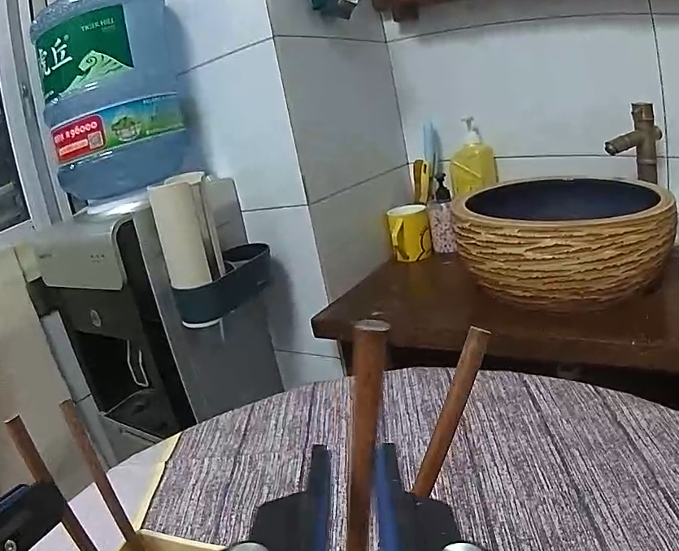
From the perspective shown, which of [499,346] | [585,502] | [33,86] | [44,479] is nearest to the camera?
[44,479]

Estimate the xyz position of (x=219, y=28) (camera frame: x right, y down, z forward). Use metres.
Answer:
(-0.211, -0.443, 0.798)

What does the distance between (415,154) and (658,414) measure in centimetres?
83.1

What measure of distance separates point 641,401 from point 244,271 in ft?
2.000

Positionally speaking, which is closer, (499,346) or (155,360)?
(499,346)

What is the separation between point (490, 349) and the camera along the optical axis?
2.197 feet

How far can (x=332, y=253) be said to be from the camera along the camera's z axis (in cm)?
90.4

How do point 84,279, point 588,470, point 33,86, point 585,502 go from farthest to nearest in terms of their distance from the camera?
point 33,86
point 84,279
point 588,470
point 585,502

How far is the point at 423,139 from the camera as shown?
109.8 centimetres

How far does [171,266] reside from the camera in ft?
2.442

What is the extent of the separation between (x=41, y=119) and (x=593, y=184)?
1122 millimetres

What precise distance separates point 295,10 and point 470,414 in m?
0.712

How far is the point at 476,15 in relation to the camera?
931 millimetres

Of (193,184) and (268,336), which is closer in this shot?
(193,184)

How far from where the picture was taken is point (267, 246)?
0.880 meters

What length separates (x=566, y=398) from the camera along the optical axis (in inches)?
19.08

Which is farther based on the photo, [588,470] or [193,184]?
[193,184]

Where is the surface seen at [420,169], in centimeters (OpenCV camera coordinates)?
(17.5, -23.4, 106.8)

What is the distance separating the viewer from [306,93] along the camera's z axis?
0.831 metres

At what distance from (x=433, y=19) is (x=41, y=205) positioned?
3.027 feet

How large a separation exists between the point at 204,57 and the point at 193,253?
0.388 meters

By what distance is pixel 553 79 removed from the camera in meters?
0.897

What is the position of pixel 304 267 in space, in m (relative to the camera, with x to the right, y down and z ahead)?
(-0.063, -0.014, 0.900)
